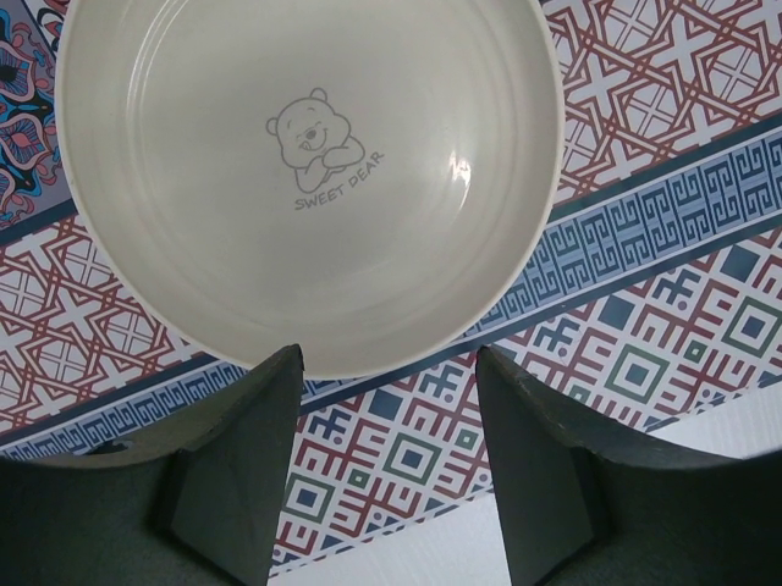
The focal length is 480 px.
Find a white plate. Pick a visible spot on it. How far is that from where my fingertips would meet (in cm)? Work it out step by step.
Where the fingertips would meet: pixel (388, 355), depth ≈ 14.9 cm
White plate: pixel (324, 176), depth ≈ 21.1 cm
Ahead = object depth − fingertip depth = 21.1 − 14.9 = 6.2 cm
Right of the fingertips ≈ -2.9 cm
Down from the fingertips ≈ -7.2 cm
Total distance = √(ahead² + right² + down²) = √(6.2² + (-2.9)² + (-7.2)²) = 9.9 cm
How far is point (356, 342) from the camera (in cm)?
22.3
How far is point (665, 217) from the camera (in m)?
0.222
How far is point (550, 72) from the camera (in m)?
0.178
